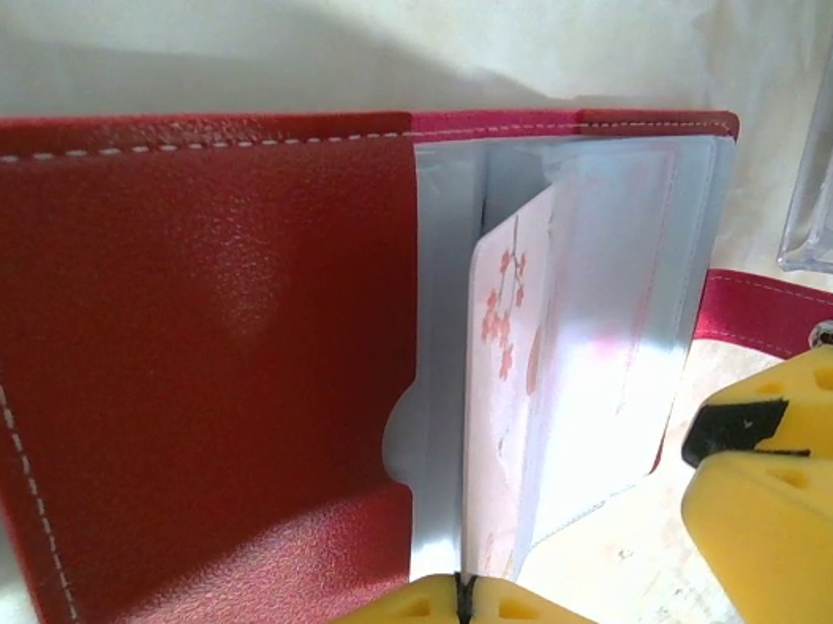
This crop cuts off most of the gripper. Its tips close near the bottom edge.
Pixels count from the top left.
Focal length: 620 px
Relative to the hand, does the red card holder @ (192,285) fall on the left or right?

For the red card holder @ (192,285), it's left.

